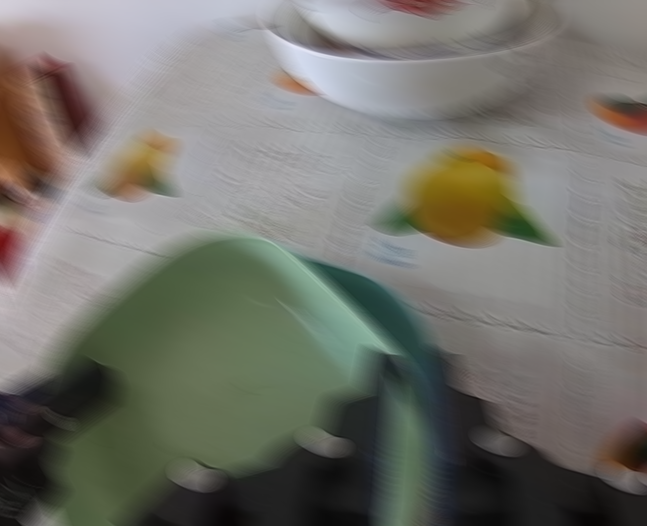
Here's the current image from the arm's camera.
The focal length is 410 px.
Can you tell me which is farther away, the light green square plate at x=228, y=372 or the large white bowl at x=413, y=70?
the large white bowl
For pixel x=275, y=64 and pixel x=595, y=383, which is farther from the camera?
pixel x=275, y=64
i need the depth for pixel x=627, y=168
0.199 meters
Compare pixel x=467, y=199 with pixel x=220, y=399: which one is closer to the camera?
pixel x=220, y=399
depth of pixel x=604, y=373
0.149 meters
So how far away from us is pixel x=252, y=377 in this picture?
0.155 meters
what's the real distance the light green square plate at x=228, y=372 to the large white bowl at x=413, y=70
0.167 meters
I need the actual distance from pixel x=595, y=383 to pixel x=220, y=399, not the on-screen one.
0.160 meters
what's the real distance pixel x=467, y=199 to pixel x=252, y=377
0.142 meters
